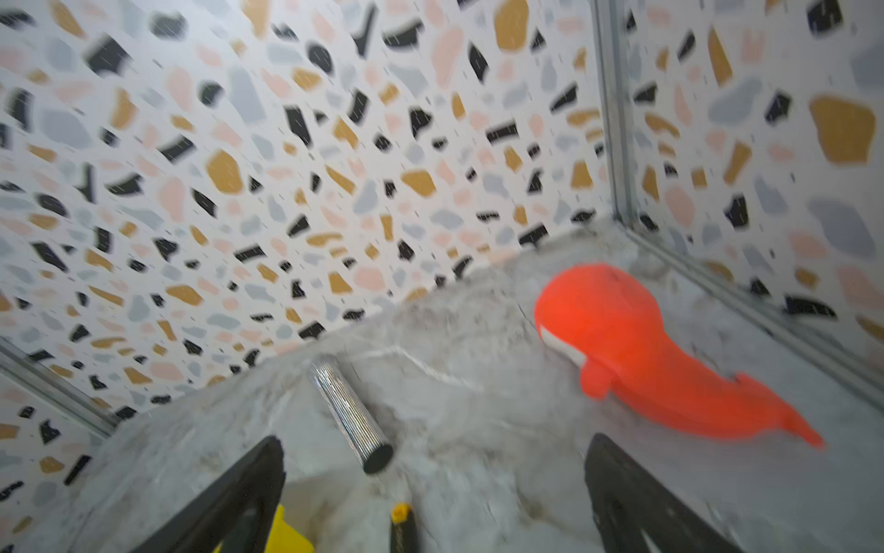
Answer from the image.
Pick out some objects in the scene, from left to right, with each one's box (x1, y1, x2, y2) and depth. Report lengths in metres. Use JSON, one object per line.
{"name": "silver metal cylinder", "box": [309, 354, 393, 474], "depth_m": 0.355}
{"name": "yellow object", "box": [391, 502, 411, 524], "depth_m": 0.295}
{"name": "red whale plush toy", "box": [535, 265, 824, 447], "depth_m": 0.300}

